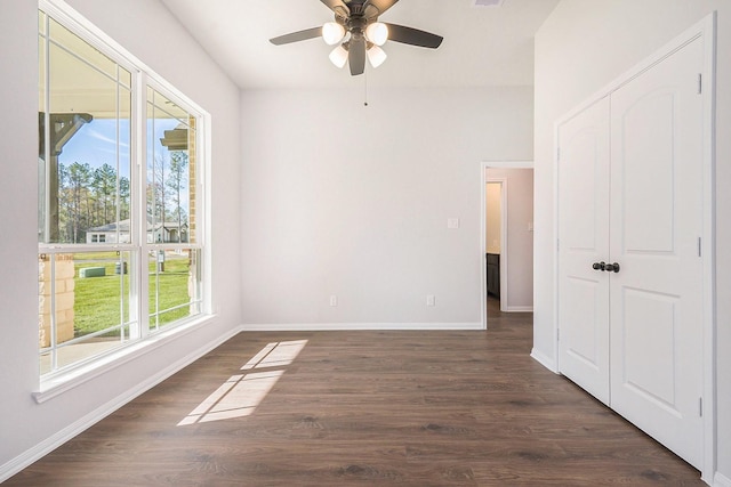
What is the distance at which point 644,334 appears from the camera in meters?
1.93

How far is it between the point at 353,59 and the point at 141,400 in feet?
9.31

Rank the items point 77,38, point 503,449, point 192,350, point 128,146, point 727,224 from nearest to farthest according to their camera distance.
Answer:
point 727,224 → point 503,449 → point 77,38 → point 128,146 → point 192,350

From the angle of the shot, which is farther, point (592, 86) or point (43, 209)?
point (592, 86)

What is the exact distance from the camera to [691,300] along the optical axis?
164cm

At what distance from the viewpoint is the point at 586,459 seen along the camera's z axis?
1742 millimetres

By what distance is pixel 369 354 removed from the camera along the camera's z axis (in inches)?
134

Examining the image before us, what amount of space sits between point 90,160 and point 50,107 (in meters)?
0.37

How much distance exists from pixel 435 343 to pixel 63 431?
3.01 meters

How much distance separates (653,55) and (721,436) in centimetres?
185

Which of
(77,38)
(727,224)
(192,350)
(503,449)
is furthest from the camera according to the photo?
(192,350)

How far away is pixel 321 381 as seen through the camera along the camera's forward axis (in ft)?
8.96

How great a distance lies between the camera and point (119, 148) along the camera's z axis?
96.5 inches

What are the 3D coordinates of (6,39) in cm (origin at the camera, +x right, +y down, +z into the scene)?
(-164, -93, 160)

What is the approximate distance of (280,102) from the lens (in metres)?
4.36

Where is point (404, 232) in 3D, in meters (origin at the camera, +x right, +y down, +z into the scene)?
(0.49, -0.14, 4.34)

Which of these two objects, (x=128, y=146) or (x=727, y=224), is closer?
(x=727, y=224)

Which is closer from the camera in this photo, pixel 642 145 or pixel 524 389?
pixel 642 145

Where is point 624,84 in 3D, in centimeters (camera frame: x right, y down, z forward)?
(154, -95, 209)

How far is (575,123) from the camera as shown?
2.61 metres

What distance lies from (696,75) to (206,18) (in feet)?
11.1

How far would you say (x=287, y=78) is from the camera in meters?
4.06

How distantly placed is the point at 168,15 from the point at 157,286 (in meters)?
2.24
